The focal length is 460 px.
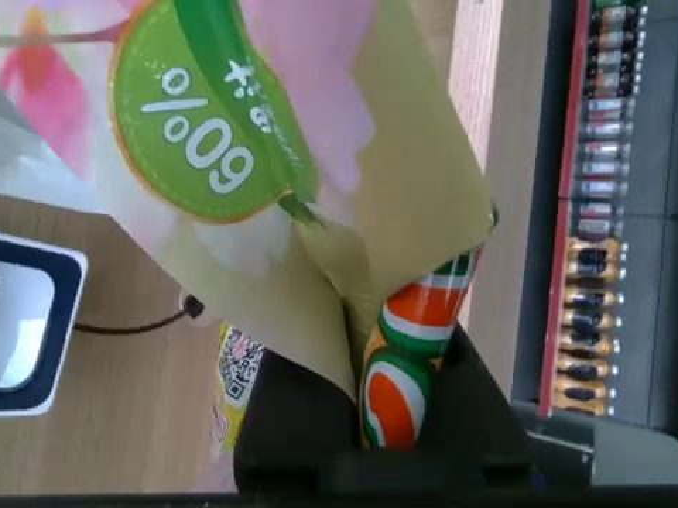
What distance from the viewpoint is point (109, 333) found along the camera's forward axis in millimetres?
353

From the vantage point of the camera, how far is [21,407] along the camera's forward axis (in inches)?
9.76

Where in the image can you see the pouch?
(280, 155)

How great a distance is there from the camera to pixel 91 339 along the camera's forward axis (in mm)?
343

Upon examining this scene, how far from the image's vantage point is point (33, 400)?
25.4 cm
